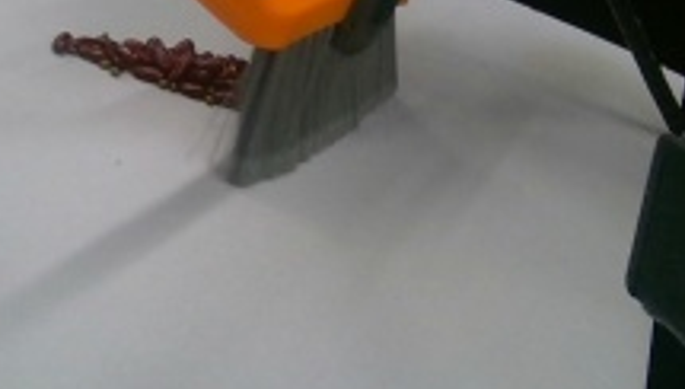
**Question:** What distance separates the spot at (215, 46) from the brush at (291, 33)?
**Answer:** About 11.0 cm apart.

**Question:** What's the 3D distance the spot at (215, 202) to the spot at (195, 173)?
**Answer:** approx 1.8 cm

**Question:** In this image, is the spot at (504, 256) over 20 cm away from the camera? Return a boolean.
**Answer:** True

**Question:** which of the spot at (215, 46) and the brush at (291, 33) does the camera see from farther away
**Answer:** That would be the spot at (215, 46).

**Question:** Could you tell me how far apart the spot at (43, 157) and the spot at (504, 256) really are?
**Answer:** Around 20.0 cm, point to point.

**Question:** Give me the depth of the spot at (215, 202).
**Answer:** Maybe 27.7 cm.

